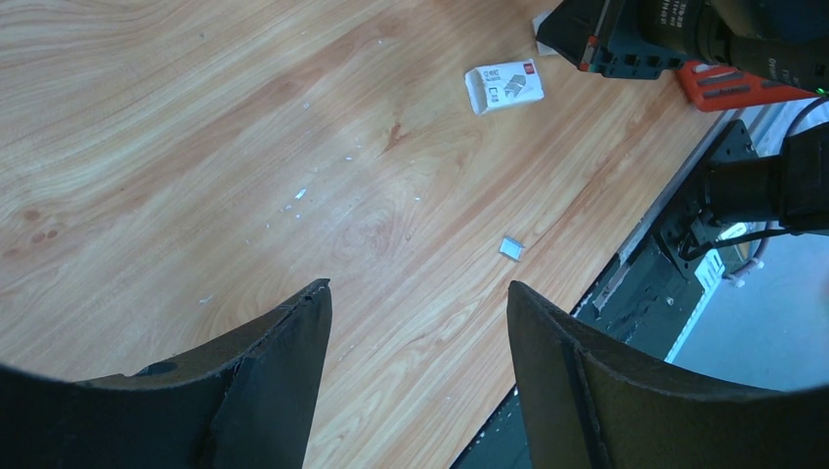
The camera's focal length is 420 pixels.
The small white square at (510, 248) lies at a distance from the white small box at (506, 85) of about 12.0 cm.
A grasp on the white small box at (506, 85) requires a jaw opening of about 3.1 cm.
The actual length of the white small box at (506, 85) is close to 5.6 cm.
